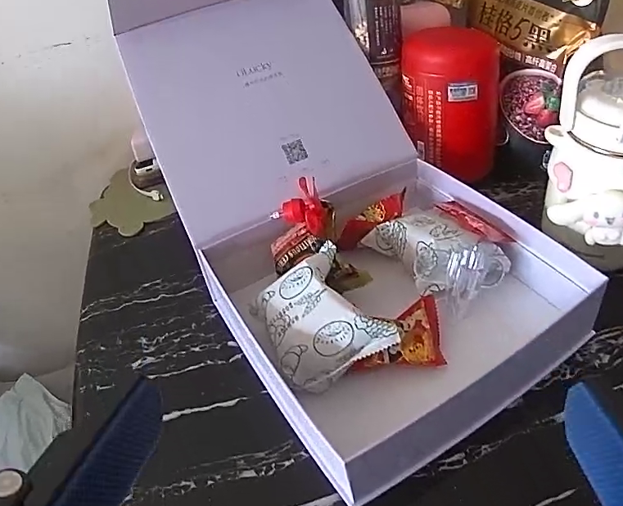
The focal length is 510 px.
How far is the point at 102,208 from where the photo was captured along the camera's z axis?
585mm

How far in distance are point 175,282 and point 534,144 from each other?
0.393m

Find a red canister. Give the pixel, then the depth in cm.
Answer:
[452, 102], 45.6 cm

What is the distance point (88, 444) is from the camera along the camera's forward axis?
0.083 meters

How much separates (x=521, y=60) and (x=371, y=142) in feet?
0.637

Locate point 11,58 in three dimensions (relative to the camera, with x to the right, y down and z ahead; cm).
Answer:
(-39.0, -23.8, 52.4)

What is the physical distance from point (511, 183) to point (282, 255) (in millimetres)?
277

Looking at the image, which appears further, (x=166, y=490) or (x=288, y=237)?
(x=288, y=237)

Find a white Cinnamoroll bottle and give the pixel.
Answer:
(616, 155)

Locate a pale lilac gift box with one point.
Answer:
[554, 336]

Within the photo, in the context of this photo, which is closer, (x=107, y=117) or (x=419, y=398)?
(x=419, y=398)

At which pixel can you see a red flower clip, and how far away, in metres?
(304, 213), 0.399 metres

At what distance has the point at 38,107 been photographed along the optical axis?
1.875ft

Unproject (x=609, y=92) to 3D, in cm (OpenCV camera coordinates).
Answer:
(21.8, -11.8, 31.0)

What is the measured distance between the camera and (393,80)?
0.497 m

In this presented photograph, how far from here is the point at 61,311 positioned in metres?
0.759

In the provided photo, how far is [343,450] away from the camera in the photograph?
1.007 feet

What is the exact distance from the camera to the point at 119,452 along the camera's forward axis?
0.294 ft

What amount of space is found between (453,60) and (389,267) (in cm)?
20.4

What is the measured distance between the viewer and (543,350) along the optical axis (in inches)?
11.84
